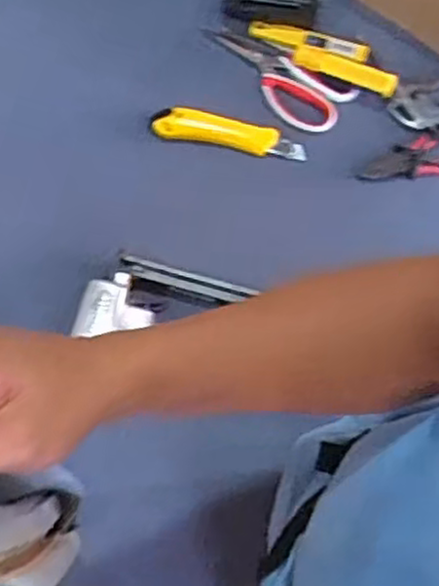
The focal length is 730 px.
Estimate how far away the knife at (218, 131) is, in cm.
80.6
